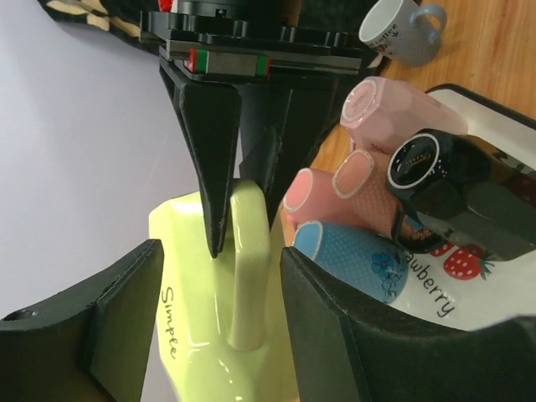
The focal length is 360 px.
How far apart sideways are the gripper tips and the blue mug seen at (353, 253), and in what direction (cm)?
Around 13.1 cm to the right.
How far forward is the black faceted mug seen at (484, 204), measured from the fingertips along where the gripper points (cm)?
Roughly 8.7 cm ahead of the tips.
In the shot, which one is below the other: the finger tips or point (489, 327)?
Point (489, 327) appears below the finger tips in the shot.
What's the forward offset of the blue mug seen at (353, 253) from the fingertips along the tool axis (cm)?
I'd say 11.4 cm.
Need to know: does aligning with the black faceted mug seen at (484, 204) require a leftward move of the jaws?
no
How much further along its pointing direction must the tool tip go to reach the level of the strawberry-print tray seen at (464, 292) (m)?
0.066 m more.
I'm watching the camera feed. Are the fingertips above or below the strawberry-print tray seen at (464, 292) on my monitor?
In the image, the fingertips are above the strawberry-print tray seen at (464, 292).
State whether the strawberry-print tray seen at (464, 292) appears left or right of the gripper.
Right, that's it.
